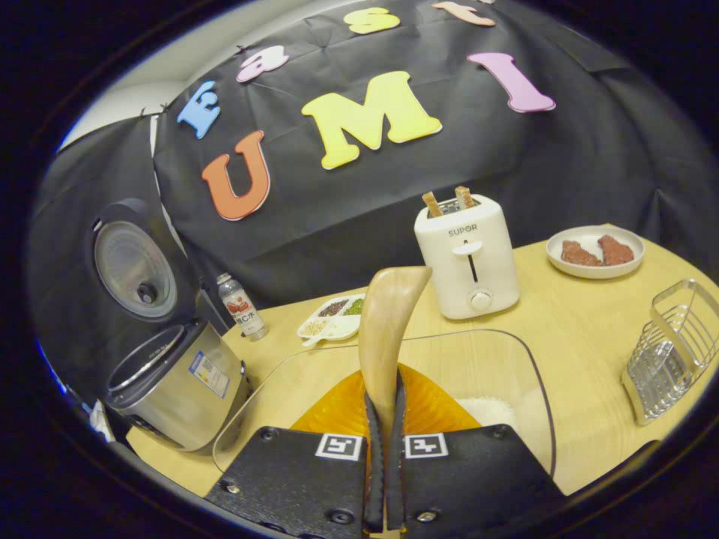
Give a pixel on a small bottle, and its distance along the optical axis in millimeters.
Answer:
(240, 307), 505 millimeters

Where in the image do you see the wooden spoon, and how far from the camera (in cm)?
(390,323), 10.0 cm

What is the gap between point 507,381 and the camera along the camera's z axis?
0.623ft

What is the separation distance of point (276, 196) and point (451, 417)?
0.748 metres

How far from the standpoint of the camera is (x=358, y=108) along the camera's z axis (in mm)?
547

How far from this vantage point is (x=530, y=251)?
45.3 centimetres

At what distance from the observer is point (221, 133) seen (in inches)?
25.76

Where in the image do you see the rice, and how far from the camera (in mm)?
[498,410], 159 mm

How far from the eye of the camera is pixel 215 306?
0.712 meters

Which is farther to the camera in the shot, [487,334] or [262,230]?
[262,230]

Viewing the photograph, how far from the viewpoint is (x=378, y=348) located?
101 millimetres

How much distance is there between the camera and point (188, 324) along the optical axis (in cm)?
28.2

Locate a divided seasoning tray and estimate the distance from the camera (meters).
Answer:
(332, 319), 0.498 meters

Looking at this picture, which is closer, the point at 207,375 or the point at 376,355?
the point at 376,355

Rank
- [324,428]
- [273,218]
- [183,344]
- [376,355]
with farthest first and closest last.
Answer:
[273,218] → [183,344] → [376,355] → [324,428]

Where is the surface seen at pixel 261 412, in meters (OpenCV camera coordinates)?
(-0.148, 0.231, 0.267)

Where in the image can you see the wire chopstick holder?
[678,348]

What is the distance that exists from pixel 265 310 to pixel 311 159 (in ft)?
1.856

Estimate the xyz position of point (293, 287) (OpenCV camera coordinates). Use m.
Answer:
(-0.217, 0.068, 0.770)

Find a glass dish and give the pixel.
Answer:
[423, 344]

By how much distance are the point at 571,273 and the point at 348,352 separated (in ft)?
1.324

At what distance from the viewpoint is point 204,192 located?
73.5cm

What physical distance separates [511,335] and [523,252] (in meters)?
0.313
